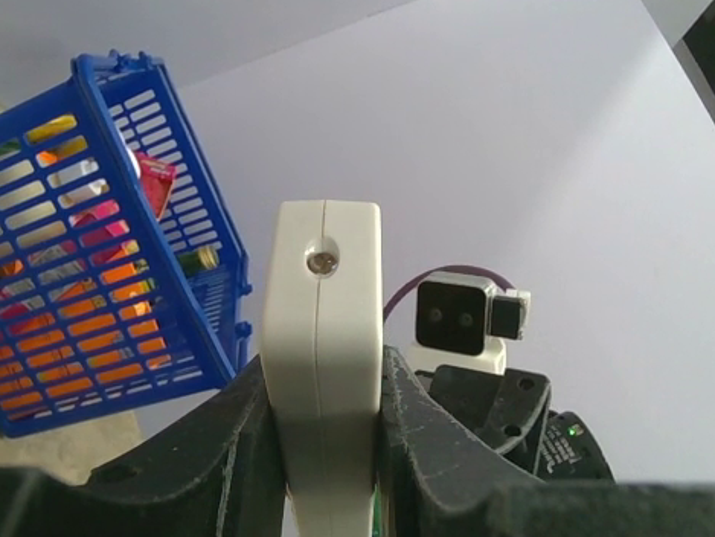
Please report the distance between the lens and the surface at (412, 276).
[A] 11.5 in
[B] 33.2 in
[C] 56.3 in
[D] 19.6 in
B
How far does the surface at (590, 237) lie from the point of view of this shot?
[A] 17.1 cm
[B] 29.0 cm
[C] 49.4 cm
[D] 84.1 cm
D
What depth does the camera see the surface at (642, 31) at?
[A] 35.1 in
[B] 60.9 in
A
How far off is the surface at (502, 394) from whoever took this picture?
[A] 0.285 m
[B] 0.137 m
A
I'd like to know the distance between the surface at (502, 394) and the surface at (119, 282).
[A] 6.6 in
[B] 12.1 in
B
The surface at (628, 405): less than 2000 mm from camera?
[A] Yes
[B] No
A
